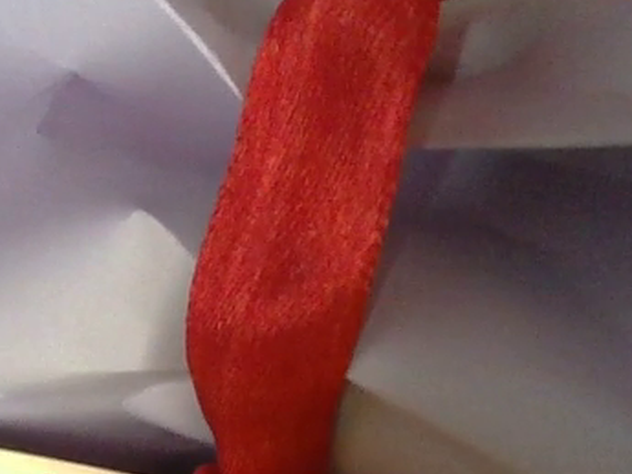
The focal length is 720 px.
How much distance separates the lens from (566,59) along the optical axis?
0.212 feet

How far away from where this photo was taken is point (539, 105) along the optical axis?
0.064 meters

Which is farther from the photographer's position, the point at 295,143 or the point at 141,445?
the point at 141,445

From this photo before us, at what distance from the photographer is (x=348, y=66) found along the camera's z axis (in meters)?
0.064

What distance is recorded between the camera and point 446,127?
66mm

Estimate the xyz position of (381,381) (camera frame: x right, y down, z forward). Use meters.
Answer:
(0.006, 0.014, 0.069)

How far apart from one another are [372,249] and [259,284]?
11 millimetres

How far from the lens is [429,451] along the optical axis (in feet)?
0.230

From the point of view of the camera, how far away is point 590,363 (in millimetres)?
65

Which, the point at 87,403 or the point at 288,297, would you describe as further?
the point at 87,403

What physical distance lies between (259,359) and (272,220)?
0.046ft

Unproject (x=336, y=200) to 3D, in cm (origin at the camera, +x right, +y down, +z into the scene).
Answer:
(0.2, -0.3, 6.6)

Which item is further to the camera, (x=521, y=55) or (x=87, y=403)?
(x=87, y=403)

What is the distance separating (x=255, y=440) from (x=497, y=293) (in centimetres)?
2.9

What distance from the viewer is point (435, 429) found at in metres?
0.068

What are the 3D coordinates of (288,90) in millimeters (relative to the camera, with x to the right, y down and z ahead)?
(-3, -13, 66)

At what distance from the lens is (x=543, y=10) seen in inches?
2.61

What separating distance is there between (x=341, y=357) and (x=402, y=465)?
14mm

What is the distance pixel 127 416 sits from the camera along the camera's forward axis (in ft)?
0.296

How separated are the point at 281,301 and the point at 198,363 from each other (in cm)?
1.2
